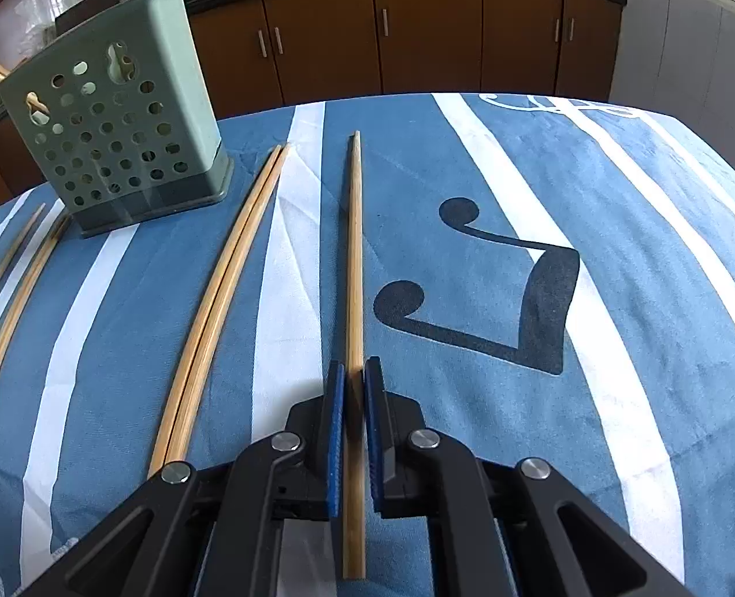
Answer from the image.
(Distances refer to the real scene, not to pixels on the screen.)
distance the spot at (353, 15) to the spot at (550, 40)	84.5 cm
distance the spot at (431, 371) to the spot at (404, 341)	1.8 cm
distance the spot at (51, 217) to the spot at (502, 160)	41.3 cm
the spot at (550, 40) behind the spot at (51, 217) (depth)	82.6 cm
depth to the spot at (353, 15)	97.6 cm
the spot at (431, 371) camera range	13.6 cm
